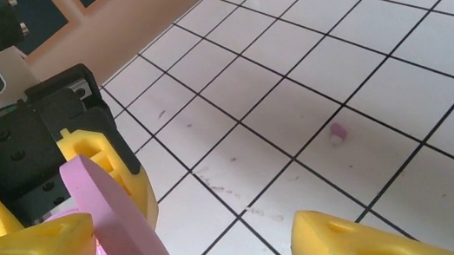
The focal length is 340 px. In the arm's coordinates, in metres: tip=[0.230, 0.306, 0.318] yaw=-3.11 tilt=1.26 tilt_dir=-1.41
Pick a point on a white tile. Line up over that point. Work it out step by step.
White tile: at (407, 96)
Where the gripper would land: below the image
Gap right in the image ≈ 0.170 m
Gap up in the image ≈ 0.259 m
Image right, in the arm's axes = (cos(yaw), sin(yaw)) = (cos(-3.11), sin(-3.11)) = (-1.000, -0.032)
Image up, in the arm's axes = (-sin(yaw), cos(yaw)) = (0.032, -1.000)
Move = gap right × image right + gap up × image up = 0.170 × (-1.000, -0.032) + 0.259 × (0.032, -1.000) = (-0.162, -0.264) m
New position = tip + move = (0.230, 0.306) + (-0.162, -0.264) = (0.068, 0.042) m
Distance to move = √((-0.162)² + (-0.264)²) = 0.310 m
Already lined up (within 0.02 m)? 0.310 ≥ 0.02, so no
